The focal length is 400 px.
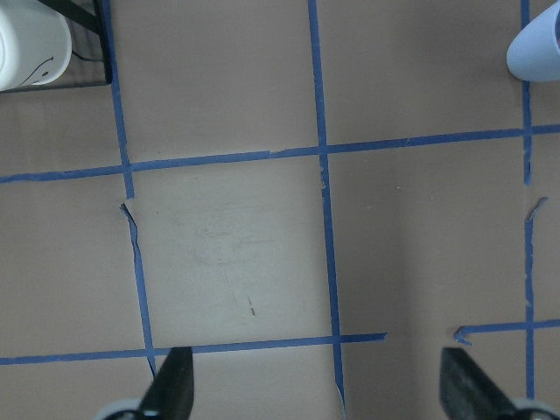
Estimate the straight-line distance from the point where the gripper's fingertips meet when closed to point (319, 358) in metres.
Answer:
0.387

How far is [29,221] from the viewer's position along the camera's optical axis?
51.0 cm

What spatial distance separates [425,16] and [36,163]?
500mm

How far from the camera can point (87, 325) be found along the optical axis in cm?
52.6

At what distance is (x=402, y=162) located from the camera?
487 millimetres

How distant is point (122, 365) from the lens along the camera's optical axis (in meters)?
0.531

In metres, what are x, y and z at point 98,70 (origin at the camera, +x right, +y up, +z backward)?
(-0.219, 0.164, -0.476)

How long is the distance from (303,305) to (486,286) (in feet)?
0.753

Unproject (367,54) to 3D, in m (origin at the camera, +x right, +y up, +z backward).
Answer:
(0.097, 0.181, -0.472)

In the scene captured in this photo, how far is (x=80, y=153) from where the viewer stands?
1.632 feet

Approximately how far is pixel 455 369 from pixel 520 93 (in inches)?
17.57

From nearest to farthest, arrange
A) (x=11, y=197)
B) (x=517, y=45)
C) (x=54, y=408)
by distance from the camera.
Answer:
(x=517, y=45)
(x=11, y=197)
(x=54, y=408)

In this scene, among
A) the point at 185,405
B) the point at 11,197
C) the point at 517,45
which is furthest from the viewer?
the point at 11,197

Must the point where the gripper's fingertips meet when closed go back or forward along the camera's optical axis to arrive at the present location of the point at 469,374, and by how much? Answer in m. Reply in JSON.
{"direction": "back", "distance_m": 0.036}

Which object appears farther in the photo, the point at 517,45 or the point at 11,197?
the point at 11,197

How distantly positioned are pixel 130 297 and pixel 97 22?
33.4cm

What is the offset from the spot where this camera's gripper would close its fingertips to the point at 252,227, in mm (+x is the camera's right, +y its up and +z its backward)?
(-51, 36, -342)

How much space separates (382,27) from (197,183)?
0.286 m

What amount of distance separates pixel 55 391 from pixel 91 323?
11.2cm

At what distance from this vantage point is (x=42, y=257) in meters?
0.516

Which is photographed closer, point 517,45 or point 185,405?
point 185,405

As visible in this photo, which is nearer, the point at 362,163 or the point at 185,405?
the point at 185,405

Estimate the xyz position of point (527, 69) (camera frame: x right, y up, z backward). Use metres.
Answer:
(0.259, 0.149, -0.430)

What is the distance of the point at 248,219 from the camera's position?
0.502m

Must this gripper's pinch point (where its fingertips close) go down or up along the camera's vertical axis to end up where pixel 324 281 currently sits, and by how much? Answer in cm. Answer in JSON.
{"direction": "down", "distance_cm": 3.2}

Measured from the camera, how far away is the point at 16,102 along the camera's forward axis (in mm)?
491

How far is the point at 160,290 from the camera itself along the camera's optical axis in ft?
1.697
